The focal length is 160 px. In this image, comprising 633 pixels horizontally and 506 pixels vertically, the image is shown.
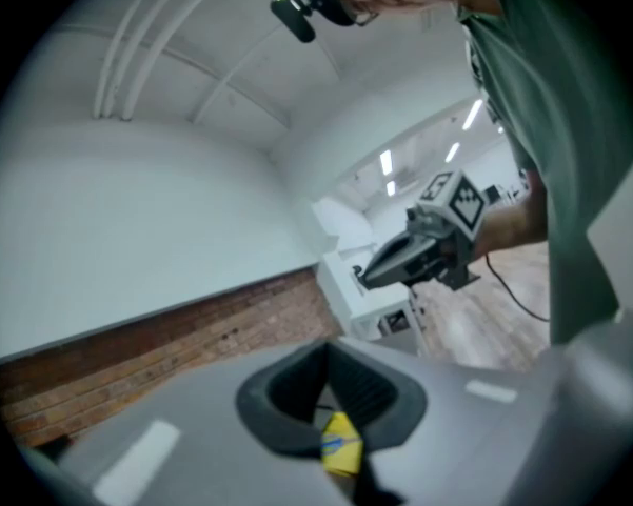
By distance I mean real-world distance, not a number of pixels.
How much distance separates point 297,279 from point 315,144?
160.9cm

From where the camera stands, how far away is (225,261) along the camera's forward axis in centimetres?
85.1

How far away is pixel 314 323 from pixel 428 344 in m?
1.365

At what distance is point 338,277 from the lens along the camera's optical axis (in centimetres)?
175.0

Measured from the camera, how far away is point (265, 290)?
1.142 meters

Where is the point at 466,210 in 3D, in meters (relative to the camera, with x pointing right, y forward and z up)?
(0.177, 0.141, 0.053)

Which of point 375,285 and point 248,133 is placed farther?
point 248,133

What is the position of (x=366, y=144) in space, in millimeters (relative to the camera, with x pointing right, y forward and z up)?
(518, 1483, 1181)

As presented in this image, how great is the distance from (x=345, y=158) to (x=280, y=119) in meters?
1.017

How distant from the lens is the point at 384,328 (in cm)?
209.3

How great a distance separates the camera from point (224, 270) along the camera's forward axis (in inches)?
32.23

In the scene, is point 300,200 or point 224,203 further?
point 300,200

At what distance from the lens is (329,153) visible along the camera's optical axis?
167.7 cm

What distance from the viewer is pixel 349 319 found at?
162.4cm

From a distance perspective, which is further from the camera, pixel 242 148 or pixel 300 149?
pixel 300 149

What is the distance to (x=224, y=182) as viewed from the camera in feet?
3.752

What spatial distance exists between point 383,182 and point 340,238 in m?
3.740

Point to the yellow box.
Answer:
[342,445]
